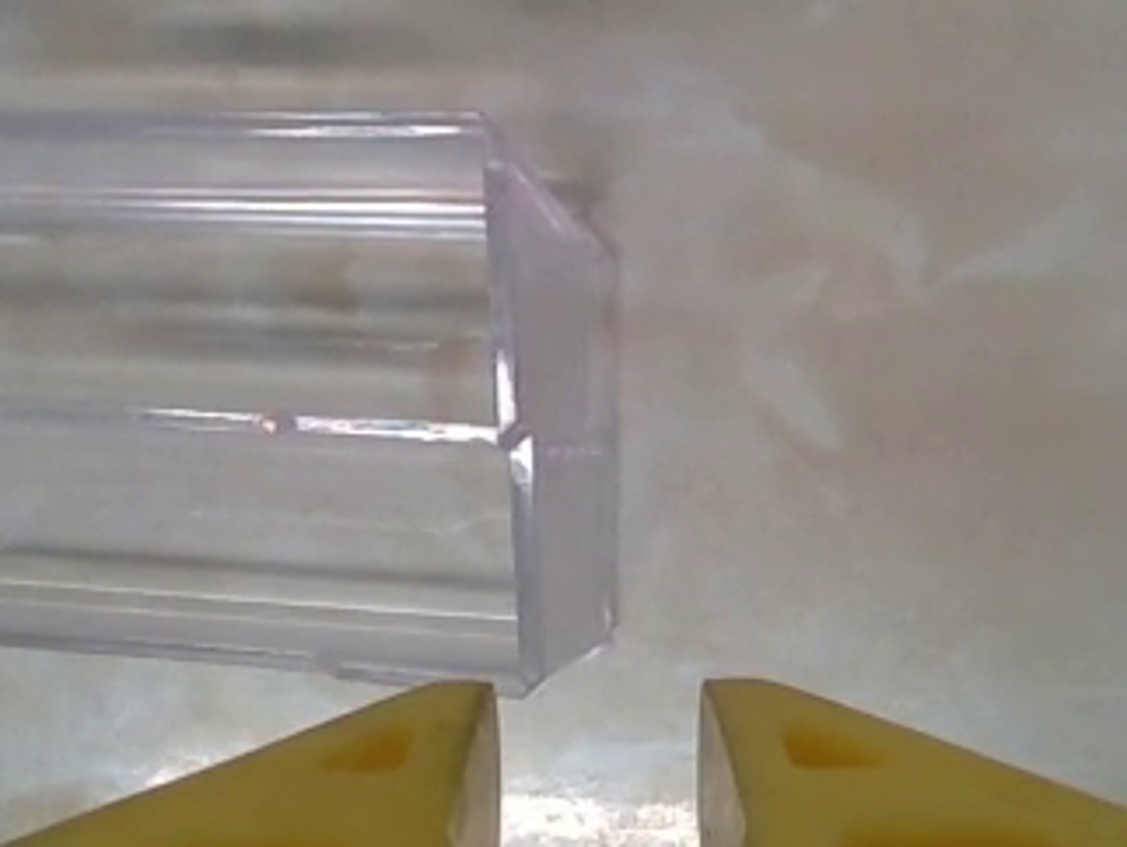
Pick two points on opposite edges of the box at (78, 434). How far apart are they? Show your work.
True size ~ 8.5 cm
Edges: (74, 650), (86, 101)
Apparent size = sqrt((86 - 74)**2 + (650 - 101)**2) = 549 px
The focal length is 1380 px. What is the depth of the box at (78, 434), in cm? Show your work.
Distance from the camera = focal length * true size / apparent size = 1380 * 8.5 / 549 = 21.4 cm
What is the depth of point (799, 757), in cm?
7.9
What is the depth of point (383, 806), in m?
0.072
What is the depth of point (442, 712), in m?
0.084
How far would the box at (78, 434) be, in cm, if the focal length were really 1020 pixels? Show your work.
Distance from the camera = focal length * true size / apparent size = 1020 * 8.5 / 549 = 15.8 cm
